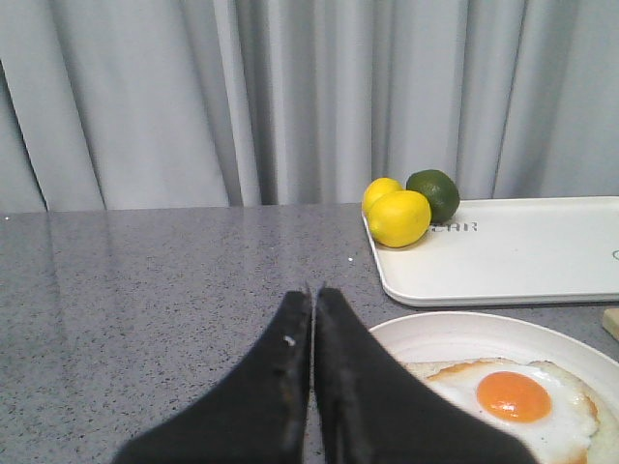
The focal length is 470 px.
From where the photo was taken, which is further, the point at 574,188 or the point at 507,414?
the point at 574,188

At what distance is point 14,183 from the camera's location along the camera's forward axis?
29.73 inches

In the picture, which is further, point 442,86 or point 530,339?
point 442,86

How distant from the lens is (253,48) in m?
0.705

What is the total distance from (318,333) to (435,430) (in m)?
0.046

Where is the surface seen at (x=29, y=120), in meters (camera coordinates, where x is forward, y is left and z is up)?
(0.713, 0.419, 0.134)

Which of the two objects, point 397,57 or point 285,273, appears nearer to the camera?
point 285,273

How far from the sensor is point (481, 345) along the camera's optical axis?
367 millimetres

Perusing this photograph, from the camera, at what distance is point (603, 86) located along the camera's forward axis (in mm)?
714

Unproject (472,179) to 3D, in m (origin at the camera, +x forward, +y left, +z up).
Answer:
(0.734, -0.250, 0.048)

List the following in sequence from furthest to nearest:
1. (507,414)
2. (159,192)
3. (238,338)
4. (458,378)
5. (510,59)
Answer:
1. (159,192)
2. (510,59)
3. (238,338)
4. (458,378)
5. (507,414)

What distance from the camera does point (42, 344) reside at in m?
0.413

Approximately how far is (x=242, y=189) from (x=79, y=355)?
41.0 cm

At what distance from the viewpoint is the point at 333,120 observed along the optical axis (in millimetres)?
731

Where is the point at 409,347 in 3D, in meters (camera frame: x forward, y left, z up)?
(0.368, -0.077, -0.106)

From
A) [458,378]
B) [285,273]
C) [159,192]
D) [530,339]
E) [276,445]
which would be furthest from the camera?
[159,192]

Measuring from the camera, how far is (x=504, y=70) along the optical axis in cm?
67.1

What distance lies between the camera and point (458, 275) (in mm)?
489

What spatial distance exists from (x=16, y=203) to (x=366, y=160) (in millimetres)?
563

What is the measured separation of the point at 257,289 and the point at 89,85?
1.514 ft

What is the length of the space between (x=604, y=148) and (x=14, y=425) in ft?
2.657

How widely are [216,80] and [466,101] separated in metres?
0.377

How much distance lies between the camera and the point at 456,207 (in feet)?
2.016
